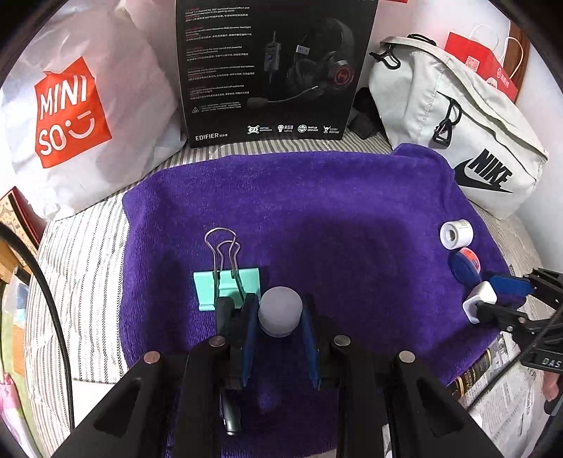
Is the surface at 418,205 nearer to the point the photo was taken from than the surface at 286,242? (Y/N)
N
Is the surface at 260,171 nearer to the point the photo was taken from than the surface at 393,330? (Y/N)
N
Is the surface at 284,233 nearer to the point the photo was taken from than the surface at 287,123? (Y/N)
Y
Range to the surface at 409,260 in cm?
The camera's distance to the surface at 409,260 comes out to 16.7 centimetres.
Distance from the surface at 418,205 to the surface at 409,260 in cm?
Between the surface at 409,260 and the surface at 418,205, the distance is 8.1 centimetres.
